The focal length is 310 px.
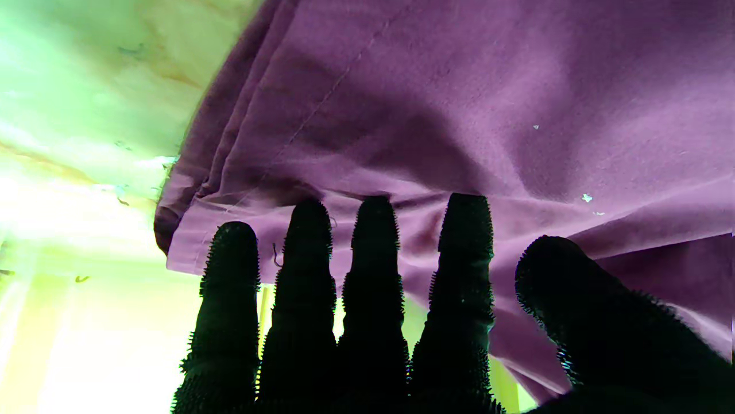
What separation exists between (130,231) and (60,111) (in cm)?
13.8

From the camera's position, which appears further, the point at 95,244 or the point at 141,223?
the point at 95,244

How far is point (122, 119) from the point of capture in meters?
0.088

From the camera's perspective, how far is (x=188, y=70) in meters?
0.071

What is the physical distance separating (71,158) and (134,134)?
0.116ft

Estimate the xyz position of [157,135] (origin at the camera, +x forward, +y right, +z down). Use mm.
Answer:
(95, -63, -23)

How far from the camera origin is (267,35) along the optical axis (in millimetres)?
62

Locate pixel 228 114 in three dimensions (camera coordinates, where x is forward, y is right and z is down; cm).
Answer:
(8.3, -3.6, -2.6)

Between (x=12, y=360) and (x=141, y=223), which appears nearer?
(x=141, y=223)

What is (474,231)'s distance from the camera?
10.5 centimetres

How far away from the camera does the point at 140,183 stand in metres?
0.129

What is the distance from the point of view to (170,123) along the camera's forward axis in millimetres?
90

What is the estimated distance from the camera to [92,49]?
0.212 ft

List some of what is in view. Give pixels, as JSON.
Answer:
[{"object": "cloth", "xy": [488, 103]}]

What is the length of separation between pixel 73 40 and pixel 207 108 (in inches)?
1.10

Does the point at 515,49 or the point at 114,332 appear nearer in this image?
the point at 515,49

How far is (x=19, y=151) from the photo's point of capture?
0.338 ft
